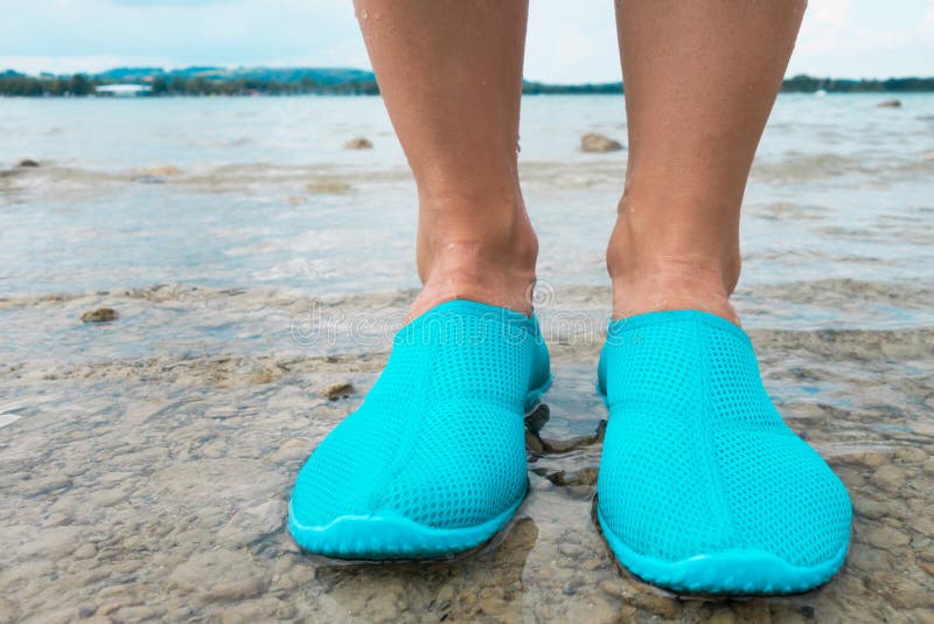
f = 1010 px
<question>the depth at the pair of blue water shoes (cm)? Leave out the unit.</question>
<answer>39.9</answer>
